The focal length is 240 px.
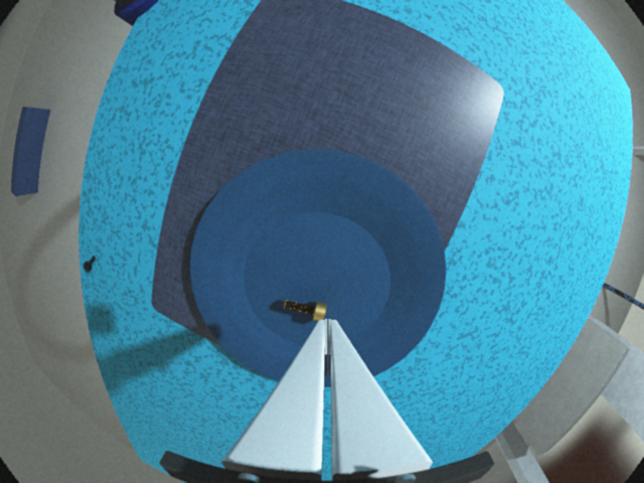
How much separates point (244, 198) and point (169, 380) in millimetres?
306

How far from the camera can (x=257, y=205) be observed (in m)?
0.19

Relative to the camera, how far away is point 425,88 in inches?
6.89

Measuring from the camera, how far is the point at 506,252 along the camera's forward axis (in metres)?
0.21

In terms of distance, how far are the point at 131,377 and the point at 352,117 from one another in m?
0.50

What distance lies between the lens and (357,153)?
0.19 meters

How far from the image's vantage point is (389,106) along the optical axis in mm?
181

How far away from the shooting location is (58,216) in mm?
1051

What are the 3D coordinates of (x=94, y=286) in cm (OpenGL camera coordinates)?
(-33.3, -6.5, -23.5)

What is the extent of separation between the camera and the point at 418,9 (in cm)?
15.1

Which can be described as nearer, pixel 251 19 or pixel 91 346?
pixel 251 19

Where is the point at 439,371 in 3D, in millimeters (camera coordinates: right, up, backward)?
(149, -166, -250)

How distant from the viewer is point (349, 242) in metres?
0.21

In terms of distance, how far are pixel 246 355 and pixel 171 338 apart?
112mm

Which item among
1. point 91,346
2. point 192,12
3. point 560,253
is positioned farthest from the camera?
point 91,346

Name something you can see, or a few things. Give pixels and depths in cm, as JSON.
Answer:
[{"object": "plate", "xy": [315, 255], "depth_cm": 21.1}, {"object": "bolt", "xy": [313, 310], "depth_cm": 21.0}]

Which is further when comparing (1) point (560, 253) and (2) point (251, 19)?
(1) point (560, 253)

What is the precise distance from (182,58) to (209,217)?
0.580ft
